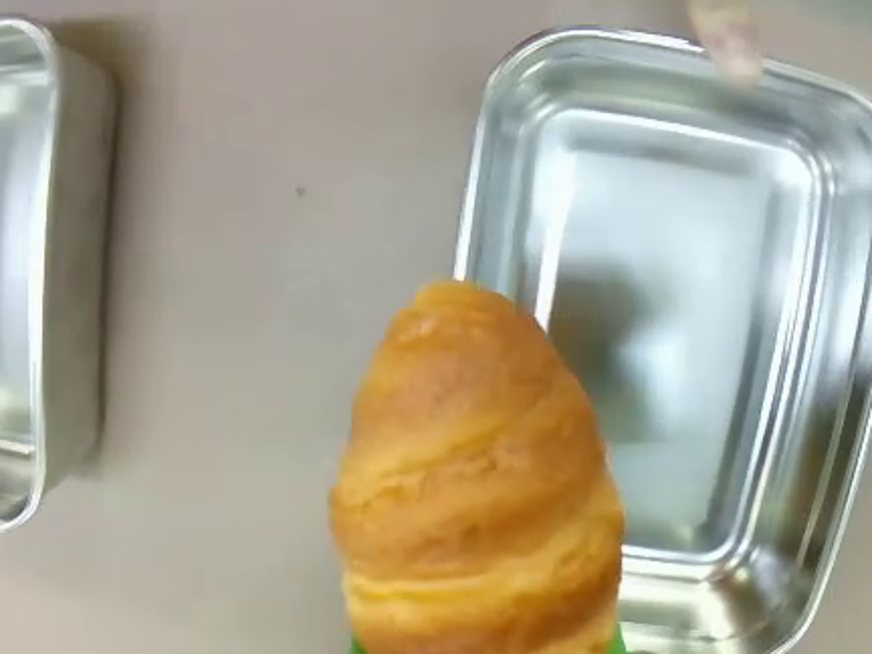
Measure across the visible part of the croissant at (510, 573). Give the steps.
Actual size ≈ 4.3 cm
Edge pixels: (341, 578), (619, 571)
Apparent size = √((619 − 341)² + (578 − 571)²) = 278 px
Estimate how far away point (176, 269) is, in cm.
25.9
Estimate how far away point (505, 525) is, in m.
0.099
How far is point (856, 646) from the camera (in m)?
0.270
